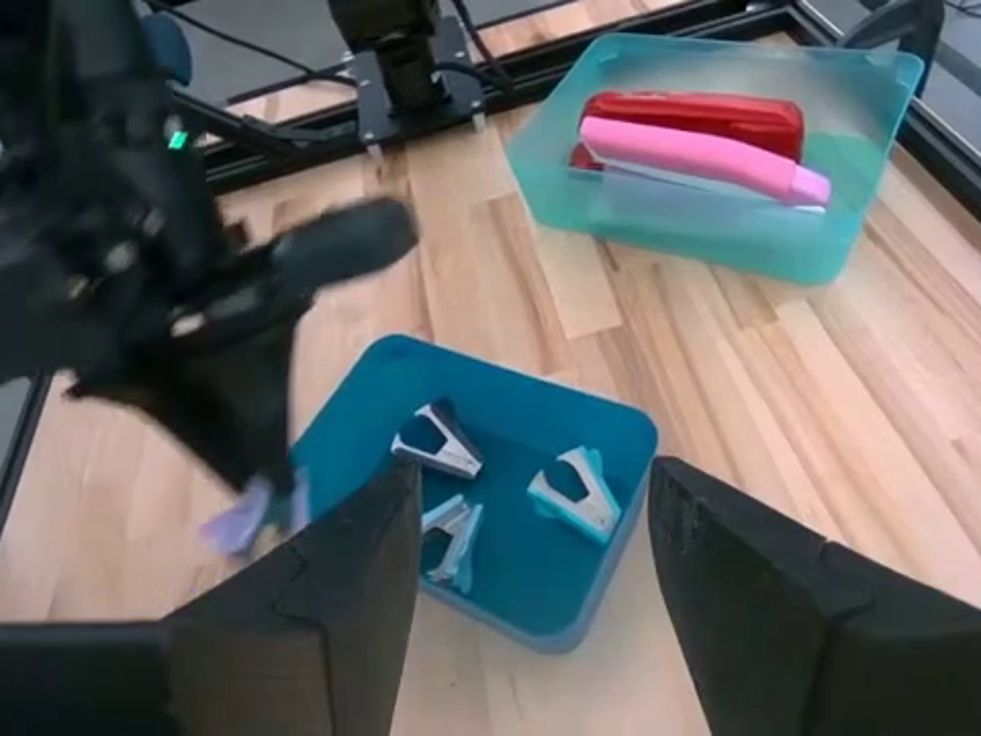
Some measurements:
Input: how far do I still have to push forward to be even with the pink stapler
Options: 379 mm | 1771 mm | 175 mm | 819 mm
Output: 379 mm
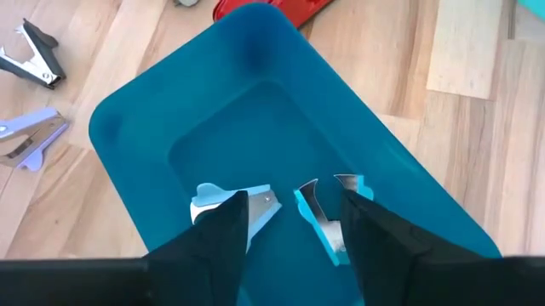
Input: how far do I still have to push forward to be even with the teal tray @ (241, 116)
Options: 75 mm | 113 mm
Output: 113 mm
